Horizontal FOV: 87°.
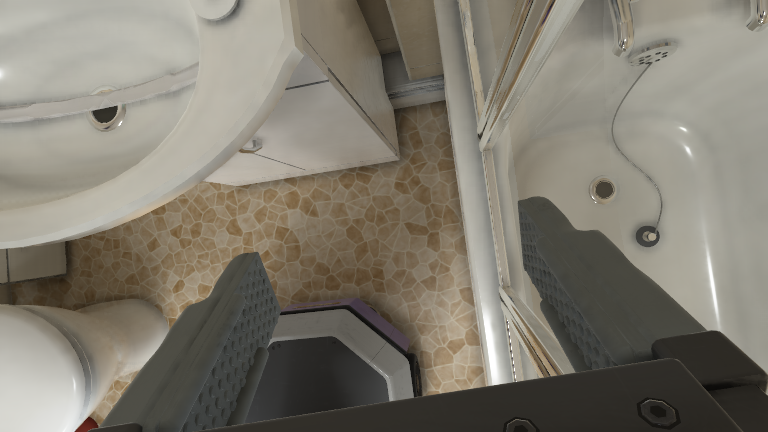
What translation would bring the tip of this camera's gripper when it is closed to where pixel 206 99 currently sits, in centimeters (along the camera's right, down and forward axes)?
(-15.3, -11.5, 19.3)

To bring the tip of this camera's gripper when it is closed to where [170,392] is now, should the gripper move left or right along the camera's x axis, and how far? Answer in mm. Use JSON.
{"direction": "left", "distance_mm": 51}

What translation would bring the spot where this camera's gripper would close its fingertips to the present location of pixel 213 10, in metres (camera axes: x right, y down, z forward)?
(-0.144, -0.186, 0.184)

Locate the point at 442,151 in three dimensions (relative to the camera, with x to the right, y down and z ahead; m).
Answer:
(0.173, -0.191, 1.207)

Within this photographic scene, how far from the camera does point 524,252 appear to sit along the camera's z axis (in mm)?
147

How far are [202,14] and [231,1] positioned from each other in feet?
0.09

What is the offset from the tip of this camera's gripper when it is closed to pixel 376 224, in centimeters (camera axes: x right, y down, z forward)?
(-2.6, 1.0, 108.6)

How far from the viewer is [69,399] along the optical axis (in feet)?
2.91

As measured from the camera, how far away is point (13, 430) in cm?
90.8

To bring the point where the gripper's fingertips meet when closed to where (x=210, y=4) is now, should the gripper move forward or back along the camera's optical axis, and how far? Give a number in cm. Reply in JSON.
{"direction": "forward", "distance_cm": 18.4}

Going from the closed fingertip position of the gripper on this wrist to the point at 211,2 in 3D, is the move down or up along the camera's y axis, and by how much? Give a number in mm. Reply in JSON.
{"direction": "up", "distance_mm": 192}

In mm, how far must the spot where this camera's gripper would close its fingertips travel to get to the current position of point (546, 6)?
142

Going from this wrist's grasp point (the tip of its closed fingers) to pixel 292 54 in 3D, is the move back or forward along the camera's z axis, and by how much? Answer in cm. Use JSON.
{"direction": "forward", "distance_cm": 19.1}

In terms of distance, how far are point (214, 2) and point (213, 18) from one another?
0.01 metres

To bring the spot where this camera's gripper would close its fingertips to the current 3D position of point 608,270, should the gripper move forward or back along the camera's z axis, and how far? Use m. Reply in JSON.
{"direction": "back", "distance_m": 0.056}

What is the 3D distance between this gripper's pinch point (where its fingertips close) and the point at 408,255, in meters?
1.08

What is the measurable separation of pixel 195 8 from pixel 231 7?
0.03m

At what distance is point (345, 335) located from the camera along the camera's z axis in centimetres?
100.8

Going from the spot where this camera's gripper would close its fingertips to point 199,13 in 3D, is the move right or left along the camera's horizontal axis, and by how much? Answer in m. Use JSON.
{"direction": "left", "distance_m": 0.156}

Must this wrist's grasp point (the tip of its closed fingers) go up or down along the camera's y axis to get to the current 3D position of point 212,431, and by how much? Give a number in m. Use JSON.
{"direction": "down", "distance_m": 0.019}
